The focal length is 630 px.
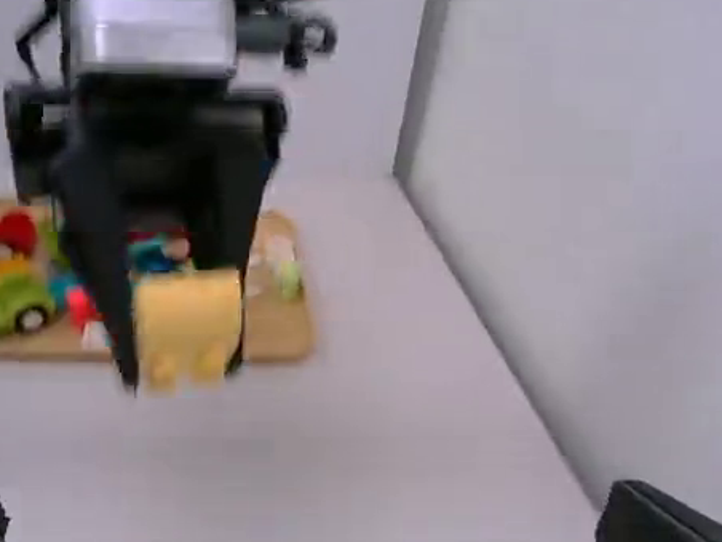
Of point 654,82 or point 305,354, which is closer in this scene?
point 654,82

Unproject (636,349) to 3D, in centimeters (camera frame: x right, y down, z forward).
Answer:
(20.5, 5.9, 48.7)

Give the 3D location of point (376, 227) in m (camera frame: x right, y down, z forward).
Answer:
(0.017, -0.054, 0.805)

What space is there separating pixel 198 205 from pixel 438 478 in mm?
324

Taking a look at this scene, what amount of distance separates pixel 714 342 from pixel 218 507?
0.345 m

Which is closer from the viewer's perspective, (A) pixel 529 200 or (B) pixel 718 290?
(B) pixel 718 290

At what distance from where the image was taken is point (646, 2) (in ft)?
1.610

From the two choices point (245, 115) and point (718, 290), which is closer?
point (245, 115)

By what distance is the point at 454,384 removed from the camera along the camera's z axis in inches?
22.77

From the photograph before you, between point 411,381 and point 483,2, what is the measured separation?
0.451 metres

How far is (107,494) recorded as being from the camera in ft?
1.356

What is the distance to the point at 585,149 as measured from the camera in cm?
55.5

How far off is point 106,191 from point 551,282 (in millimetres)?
472

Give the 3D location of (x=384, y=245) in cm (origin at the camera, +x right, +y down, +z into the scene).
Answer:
(2.6, -3.1, 77.2)

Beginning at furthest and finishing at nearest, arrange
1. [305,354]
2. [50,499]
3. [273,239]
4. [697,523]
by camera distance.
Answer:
1. [273,239]
2. [305,354]
3. [50,499]
4. [697,523]

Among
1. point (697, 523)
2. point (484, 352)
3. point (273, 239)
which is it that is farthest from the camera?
point (273, 239)

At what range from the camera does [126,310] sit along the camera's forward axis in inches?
7.85

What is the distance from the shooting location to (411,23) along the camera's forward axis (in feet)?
2.740

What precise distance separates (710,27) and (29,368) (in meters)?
0.561

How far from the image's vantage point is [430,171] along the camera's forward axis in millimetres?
876

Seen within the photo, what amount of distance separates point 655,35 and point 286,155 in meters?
0.522

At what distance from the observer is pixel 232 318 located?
200 millimetres

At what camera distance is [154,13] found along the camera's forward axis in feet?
0.500
